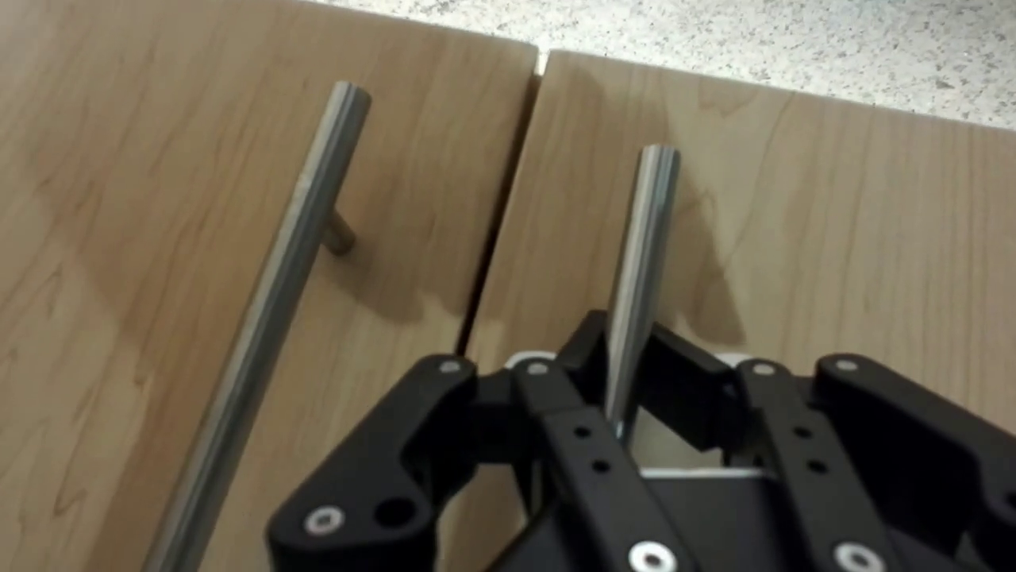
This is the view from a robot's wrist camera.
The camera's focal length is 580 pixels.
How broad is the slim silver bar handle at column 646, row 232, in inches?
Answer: 0.4 in
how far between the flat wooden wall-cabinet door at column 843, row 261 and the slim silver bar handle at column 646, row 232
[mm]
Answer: 75 mm
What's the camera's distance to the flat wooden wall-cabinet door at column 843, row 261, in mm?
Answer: 180 mm
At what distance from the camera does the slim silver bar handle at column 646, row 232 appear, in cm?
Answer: 14.9 cm
